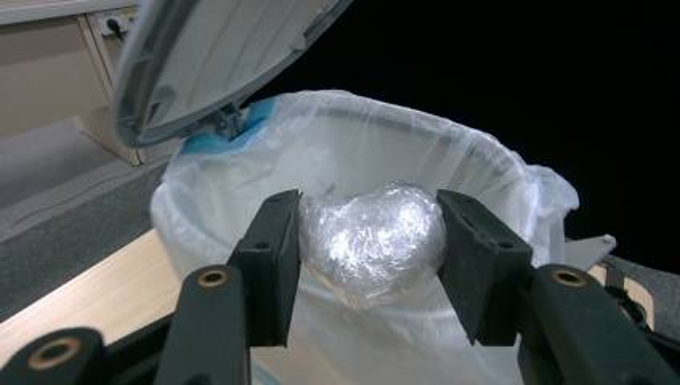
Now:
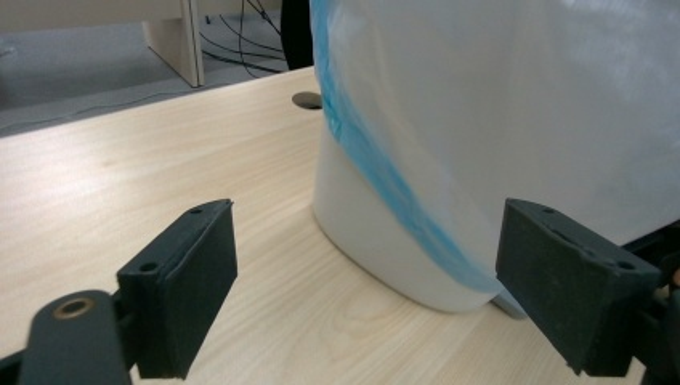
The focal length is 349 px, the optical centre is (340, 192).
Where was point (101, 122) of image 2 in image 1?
[24, 319]
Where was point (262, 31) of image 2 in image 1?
hidden
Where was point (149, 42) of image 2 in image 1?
[81, 127]
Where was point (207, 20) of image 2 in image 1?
hidden
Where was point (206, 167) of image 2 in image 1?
hidden
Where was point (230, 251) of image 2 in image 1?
on the gripper
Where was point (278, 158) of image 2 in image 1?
hidden
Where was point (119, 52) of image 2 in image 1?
[51, 144]
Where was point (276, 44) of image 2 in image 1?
hidden
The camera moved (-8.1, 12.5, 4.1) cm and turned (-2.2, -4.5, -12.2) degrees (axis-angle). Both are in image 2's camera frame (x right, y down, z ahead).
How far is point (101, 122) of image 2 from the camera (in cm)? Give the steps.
Same point in image 1: (24, 319)
Lens distortion: small
With the camera's turn undone = (24, 319) rotated by (2.2, 4.5, 12.2) degrees = (57, 235)
Disparity in y = 235 - 122 = 113 px
Pixels from centre = 235 - 192 = 43 px
Depth = (focal length * move down - pixels from centre * move ahead) / disparity = (349 * 12.5 - 43 * 4.1) / 113 = (4362.5 - 176.3) / 113 = 4186.2 / 113 = 37.0 cm
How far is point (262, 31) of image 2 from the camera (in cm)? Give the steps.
Same point in image 1: hidden, so can't triangulate
Estimated depth: about 213.6 cm
